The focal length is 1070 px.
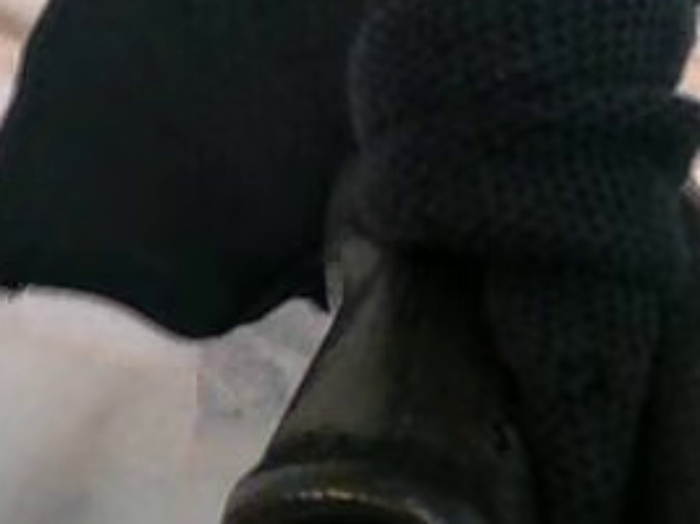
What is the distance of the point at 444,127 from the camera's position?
0.063 metres

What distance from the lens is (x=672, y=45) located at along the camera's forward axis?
0.210 feet

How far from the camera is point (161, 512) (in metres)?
0.729

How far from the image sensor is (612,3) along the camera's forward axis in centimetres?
6.1

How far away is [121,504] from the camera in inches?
28.63

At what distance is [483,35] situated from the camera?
0.203 feet

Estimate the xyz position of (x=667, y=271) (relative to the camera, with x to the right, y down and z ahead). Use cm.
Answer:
(1.9, 0.0, 6.3)

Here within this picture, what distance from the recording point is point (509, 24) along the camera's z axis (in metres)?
0.061

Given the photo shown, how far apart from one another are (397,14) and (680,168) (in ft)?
0.066

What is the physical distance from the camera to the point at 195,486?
2.414 ft

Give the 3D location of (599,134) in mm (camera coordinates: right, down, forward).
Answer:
(15, -8, 62)

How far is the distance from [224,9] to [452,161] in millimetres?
60

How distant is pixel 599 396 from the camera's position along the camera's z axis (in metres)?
0.060

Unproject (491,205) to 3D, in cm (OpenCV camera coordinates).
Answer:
(0.8, -0.3, 6.2)
